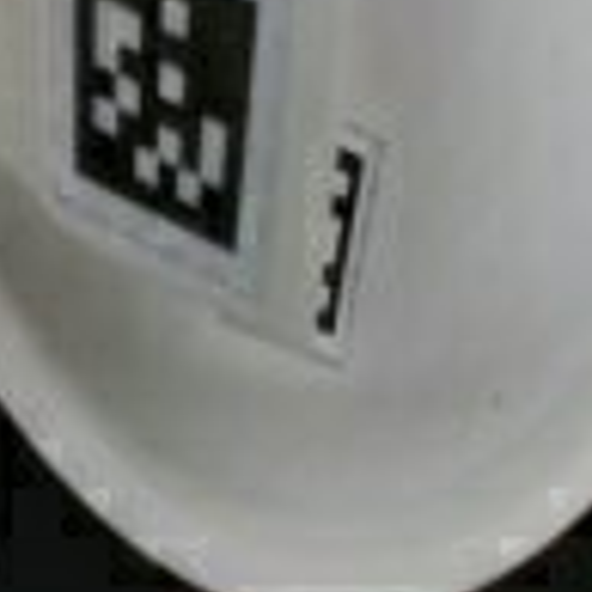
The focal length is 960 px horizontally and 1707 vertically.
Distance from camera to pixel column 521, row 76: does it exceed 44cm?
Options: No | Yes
No
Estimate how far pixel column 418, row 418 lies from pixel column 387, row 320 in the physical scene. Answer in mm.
13mm
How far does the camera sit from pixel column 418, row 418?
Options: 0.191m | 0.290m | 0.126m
0.191m
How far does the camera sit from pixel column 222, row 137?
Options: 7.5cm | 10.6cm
10.6cm
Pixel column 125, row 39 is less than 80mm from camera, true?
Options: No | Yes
No
